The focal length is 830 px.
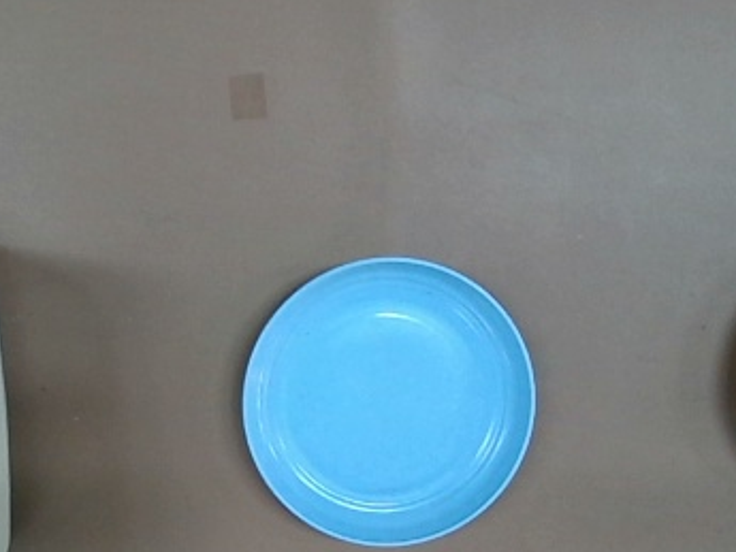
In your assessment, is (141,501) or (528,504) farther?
(528,504)

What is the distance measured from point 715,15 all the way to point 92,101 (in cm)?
42.9

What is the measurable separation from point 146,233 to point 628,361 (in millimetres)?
350

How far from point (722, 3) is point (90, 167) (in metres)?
0.446

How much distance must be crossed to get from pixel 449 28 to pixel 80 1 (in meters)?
0.248

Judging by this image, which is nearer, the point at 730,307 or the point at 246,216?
the point at 246,216

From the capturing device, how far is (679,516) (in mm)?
614

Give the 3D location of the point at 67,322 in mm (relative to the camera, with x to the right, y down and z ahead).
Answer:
(-206, 32, 548)

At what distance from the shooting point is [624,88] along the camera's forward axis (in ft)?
1.957

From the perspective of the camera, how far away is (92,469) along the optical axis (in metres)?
0.553

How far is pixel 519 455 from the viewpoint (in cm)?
57.4

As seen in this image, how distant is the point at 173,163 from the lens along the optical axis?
1.819 ft

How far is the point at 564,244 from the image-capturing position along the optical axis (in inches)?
23.42

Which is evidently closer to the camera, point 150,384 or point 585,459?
point 150,384

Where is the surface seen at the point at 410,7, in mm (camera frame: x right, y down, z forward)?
(27, -180, 573)

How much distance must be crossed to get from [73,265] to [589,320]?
361mm

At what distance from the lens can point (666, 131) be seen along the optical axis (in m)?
0.602

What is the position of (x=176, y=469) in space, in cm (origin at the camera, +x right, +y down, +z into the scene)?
(-13.4, 13.6, 56.1)

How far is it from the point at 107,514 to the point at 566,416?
1.089ft

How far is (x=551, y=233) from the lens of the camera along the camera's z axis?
23.36 inches

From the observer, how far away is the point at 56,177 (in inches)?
21.40
